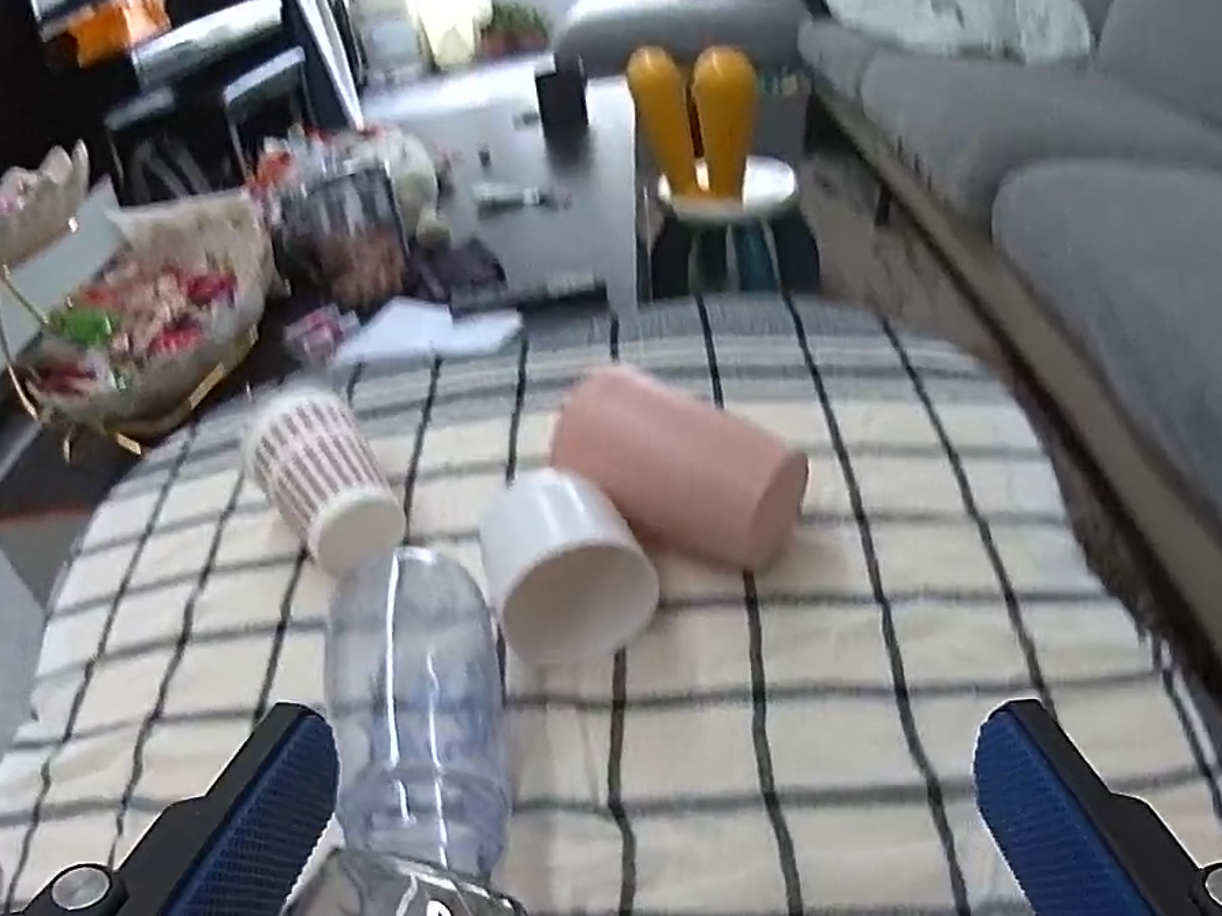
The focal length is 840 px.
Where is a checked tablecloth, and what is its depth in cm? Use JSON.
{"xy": [781, 770], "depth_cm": 31.0}
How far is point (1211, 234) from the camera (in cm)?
81.1
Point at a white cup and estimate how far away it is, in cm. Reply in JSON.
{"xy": [570, 565], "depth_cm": 33.3}
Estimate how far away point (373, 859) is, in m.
0.199
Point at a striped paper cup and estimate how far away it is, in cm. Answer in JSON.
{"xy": [324, 477], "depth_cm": 39.8}
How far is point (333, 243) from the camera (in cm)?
84.4
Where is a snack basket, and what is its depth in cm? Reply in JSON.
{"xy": [153, 320], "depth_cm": 70.7}
